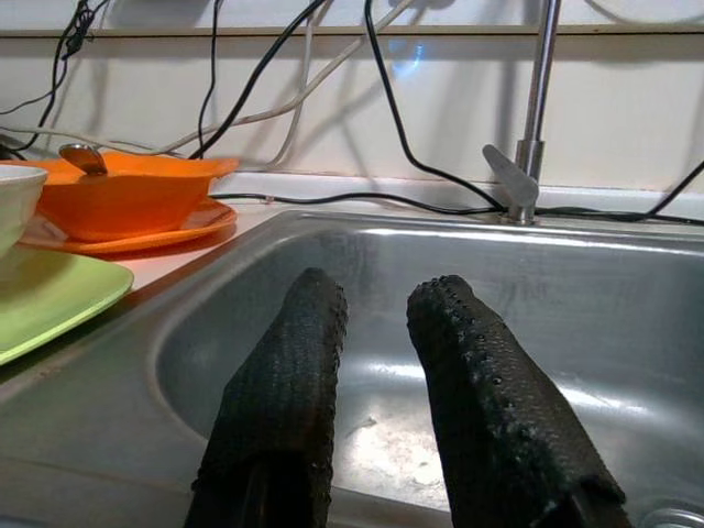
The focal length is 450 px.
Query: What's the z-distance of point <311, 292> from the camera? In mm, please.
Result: 94 mm
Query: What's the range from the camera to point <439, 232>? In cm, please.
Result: 46.2 cm
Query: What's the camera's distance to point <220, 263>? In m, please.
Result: 0.332 m
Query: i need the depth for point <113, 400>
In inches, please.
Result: 6.0 in
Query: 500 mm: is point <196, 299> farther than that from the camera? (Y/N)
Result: N
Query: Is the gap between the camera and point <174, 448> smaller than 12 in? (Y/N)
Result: Y
